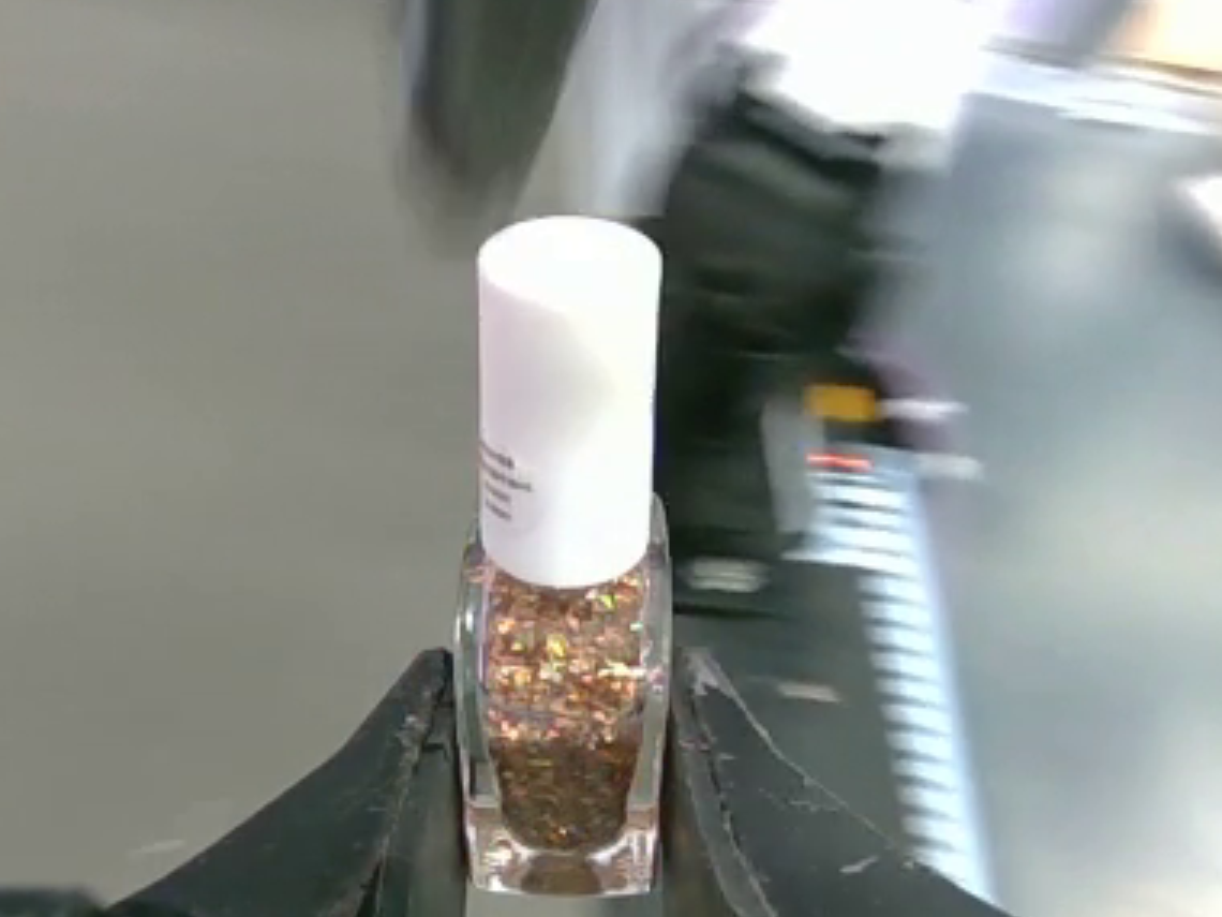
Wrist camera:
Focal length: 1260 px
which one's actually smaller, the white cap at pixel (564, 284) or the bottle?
white cap

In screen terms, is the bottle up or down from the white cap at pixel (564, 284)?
down

